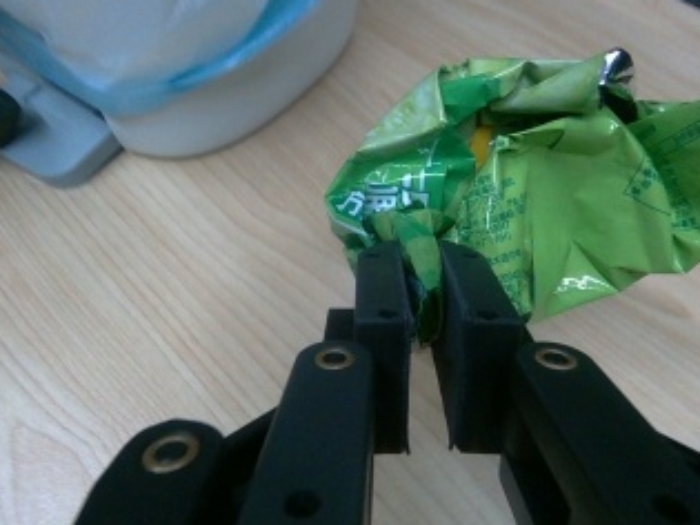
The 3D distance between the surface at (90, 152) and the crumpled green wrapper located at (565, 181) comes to 8.0 in.
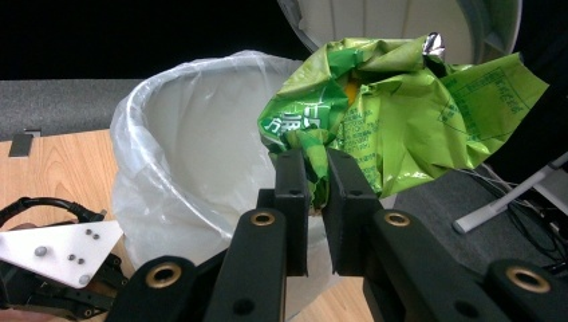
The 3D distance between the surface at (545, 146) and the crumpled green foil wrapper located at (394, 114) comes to 83.4 in.
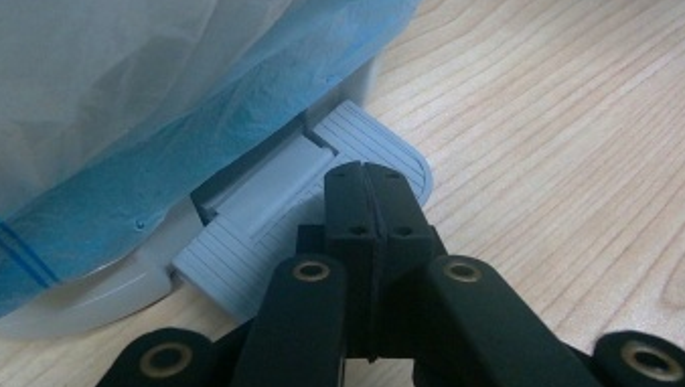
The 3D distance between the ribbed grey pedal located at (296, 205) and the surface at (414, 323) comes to 1.9 in.
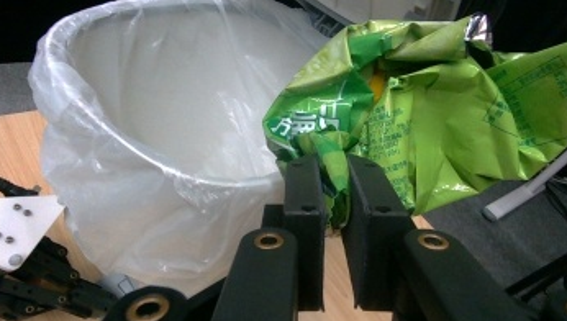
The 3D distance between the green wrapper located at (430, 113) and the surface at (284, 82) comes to 8.7 in.
